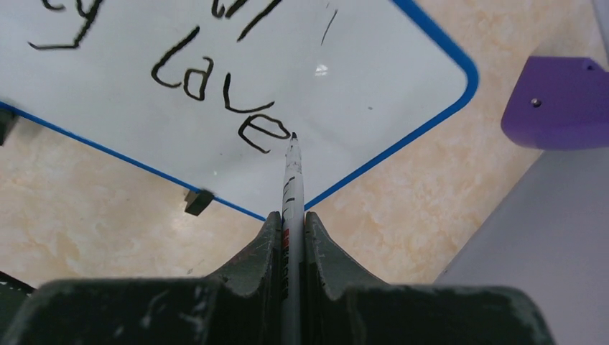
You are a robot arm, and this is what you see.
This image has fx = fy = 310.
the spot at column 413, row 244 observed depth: 16.3 in
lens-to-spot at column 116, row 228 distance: 10.7 in
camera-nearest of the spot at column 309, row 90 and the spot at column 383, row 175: The spot at column 309, row 90
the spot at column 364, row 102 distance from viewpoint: 6.9 in
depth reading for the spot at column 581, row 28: 17.4 in
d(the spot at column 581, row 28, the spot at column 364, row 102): 18.9 in
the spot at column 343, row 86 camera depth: 6.6 in
